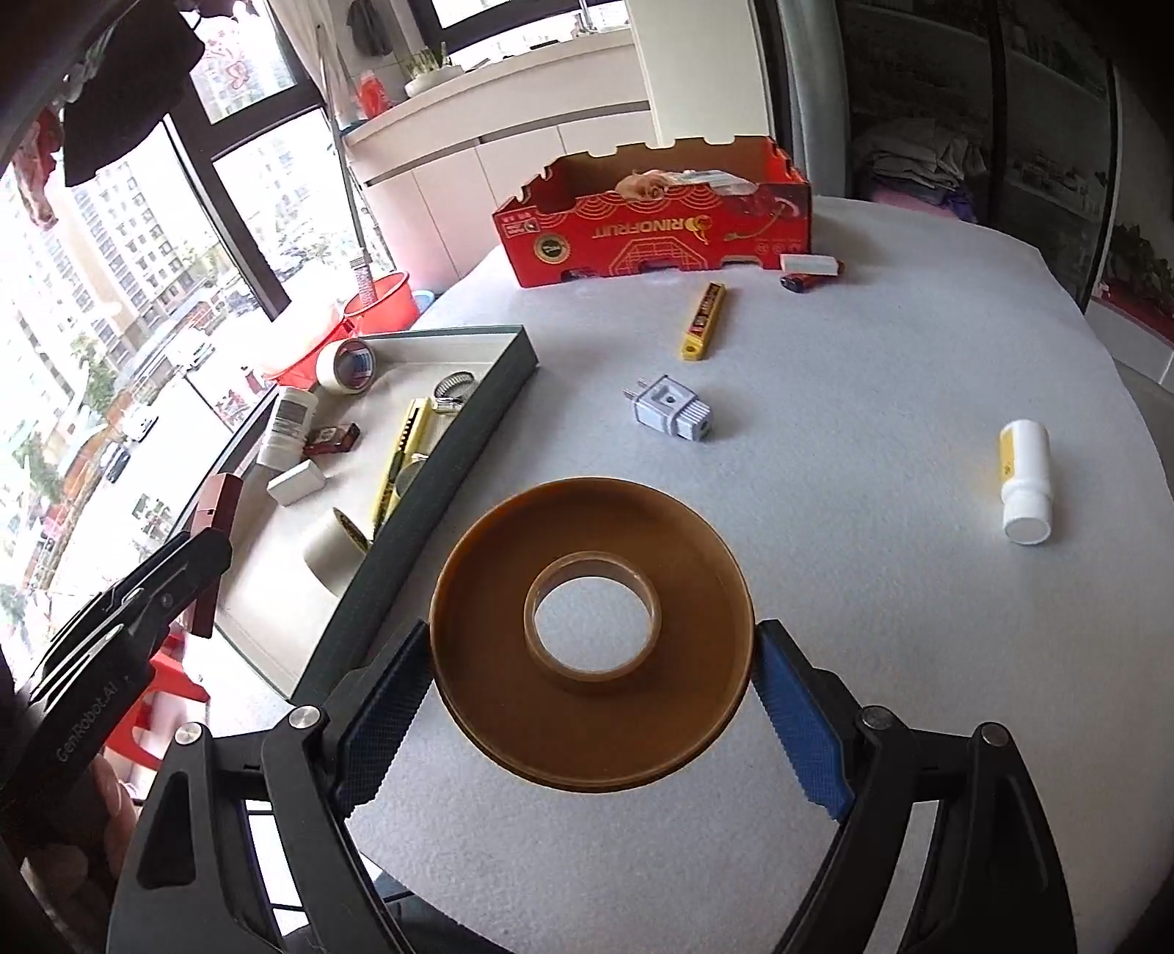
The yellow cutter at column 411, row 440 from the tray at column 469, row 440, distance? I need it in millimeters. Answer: distance from the yellow cutter at column 411, row 440 to the tray at column 469, row 440 is roughly 52mm
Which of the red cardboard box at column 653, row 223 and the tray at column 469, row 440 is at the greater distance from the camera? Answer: Of the red cardboard box at column 653, row 223 and the tray at column 469, row 440, the one sitting further away is the red cardboard box.
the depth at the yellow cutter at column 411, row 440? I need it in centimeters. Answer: Along the camera's viewing axis, the yellow cutter at column 411, row 440 is 29.5cm out.
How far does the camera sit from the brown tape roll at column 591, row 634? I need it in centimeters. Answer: From where the picture was taken, the brown tape roll at column 591, row 634 is about 20.1cm away.
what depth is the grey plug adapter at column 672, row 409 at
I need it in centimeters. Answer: From the viewpoint of this photo, the grey plug adapter at column 672, row 409 is 24.8cm away.
